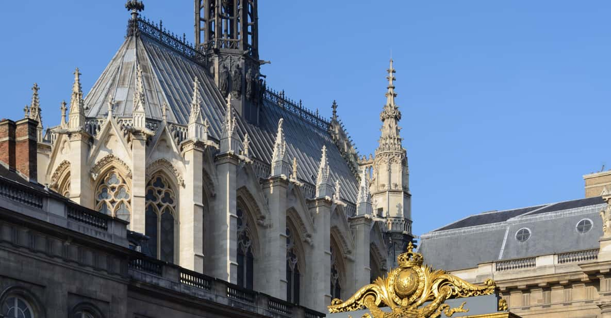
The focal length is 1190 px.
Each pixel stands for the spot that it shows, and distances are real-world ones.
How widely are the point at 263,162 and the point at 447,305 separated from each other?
53.9 meters

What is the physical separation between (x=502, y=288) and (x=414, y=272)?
38.5m

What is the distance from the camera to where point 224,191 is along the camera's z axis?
60938mm

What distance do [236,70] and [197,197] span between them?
1469cm

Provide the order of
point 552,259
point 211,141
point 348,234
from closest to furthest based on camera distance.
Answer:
1. point 552,259
2. point 211,141
3. point 348,234

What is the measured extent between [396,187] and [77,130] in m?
28.0

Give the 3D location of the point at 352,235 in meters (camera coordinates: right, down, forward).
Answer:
(2.90, 4.68, 73.00)

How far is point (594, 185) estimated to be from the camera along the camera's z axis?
6656 centimetres

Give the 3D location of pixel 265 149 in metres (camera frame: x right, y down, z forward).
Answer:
(-2.34, -0.56, 70.31)

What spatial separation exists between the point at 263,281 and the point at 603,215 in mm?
20414

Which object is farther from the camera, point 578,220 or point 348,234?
point 348,234

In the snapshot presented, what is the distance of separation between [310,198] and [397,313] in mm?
56125

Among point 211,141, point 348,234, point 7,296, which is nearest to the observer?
point 7,296

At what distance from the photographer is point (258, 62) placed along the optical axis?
72750 mm

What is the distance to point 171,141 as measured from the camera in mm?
59656

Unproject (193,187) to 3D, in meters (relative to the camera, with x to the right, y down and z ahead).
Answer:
(-5.49, 1.40, 58.59)

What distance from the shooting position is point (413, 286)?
528 inches

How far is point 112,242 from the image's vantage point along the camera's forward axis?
3759cm

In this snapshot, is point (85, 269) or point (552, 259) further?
point (552, 259)

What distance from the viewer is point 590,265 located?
48562mm

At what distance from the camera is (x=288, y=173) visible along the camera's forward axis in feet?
219

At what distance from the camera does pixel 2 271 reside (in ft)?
109

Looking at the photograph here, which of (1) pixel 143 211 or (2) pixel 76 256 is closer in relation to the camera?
(2) pixel 76 256
